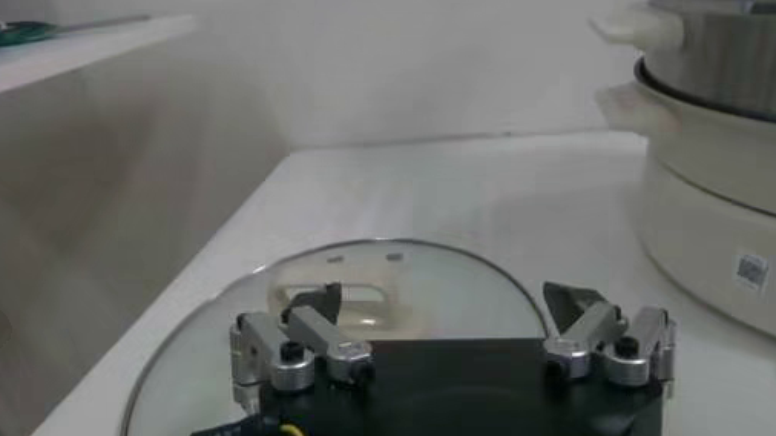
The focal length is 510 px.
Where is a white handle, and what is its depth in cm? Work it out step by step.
Position in the image: (643, 26)
Edge pixels: (592, 27), (683, 27)
Size in the image = 683 − 592 = 91 px
Physical size ≈ 5.6 cm
Distance = focal length × physical size / size in the image = 510 × 5.6 / 91 = 31.4 cm
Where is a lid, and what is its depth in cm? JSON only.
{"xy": [420, 289], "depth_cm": 40.6}
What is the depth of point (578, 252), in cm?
43.6
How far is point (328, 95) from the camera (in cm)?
71.3
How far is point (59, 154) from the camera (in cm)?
80.0
